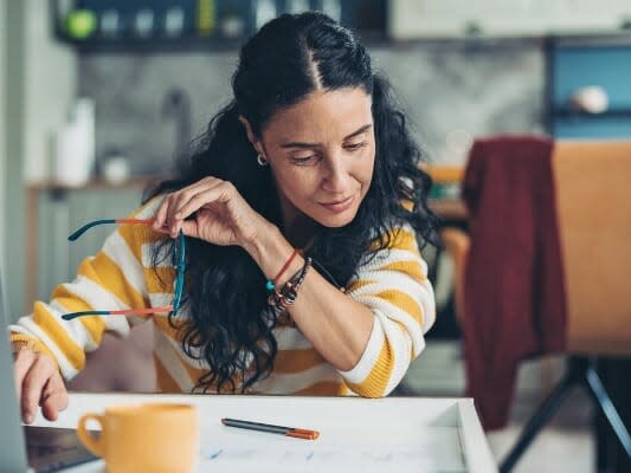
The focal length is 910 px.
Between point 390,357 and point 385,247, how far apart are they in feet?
0.64

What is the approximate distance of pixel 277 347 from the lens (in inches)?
49.6

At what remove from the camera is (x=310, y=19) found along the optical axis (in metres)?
1.21

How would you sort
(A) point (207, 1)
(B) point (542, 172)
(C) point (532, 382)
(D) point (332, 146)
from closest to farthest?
1. (D) point (332, 146)
2. (B) point (542, 172)
3. (C) point (532, 382)
4. (A) point (207, 1)

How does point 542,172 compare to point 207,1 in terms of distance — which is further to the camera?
point 207,1

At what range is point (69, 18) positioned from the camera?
14.4ft

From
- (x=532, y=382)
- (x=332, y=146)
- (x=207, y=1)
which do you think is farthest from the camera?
(x=207, y=1)

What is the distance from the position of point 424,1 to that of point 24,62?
1.79 meters

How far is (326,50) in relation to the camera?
119 centimetres

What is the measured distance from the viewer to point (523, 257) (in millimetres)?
2285

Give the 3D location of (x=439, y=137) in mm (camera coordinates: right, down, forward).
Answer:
(600, -477, 4403)

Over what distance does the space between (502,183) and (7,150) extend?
251cm

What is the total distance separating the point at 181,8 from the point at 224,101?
325cm

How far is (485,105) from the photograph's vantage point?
4.35 metres

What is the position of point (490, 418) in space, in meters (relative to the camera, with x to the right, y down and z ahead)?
(0.45, 0.47, 2.35)

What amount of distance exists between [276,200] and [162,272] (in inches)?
8.1

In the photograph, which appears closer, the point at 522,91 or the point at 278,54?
the point at 278,54

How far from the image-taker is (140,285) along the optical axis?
1.29 m

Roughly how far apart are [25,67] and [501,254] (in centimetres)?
256

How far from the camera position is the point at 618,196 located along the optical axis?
221 centimetres

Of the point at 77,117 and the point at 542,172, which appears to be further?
the point at 77,117

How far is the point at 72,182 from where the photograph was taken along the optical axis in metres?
4.16

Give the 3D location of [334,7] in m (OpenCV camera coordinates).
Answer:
(0.09, -1.11, 4.40)
